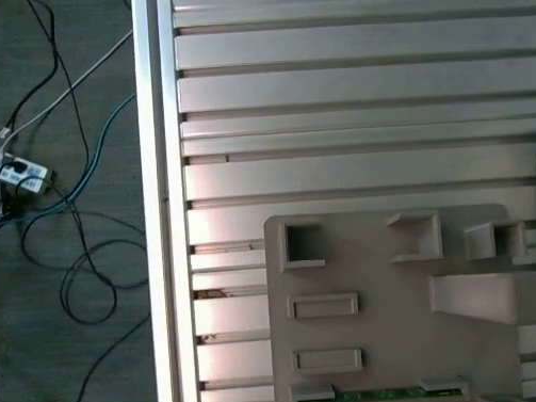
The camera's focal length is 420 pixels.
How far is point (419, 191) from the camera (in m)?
0.38
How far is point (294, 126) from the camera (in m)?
0.38
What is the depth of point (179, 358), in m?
0.37
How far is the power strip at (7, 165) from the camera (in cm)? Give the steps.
Real span ≈ 7.4 cm
Edge pixels: (2, 180), (11, 155)
Span in pixels = √((11 - 2)² + (180 - 155)²) = 27 px
Depth = focal length · real span / span in pixels = 420 · 7.4 / 27 = 115.1 cm
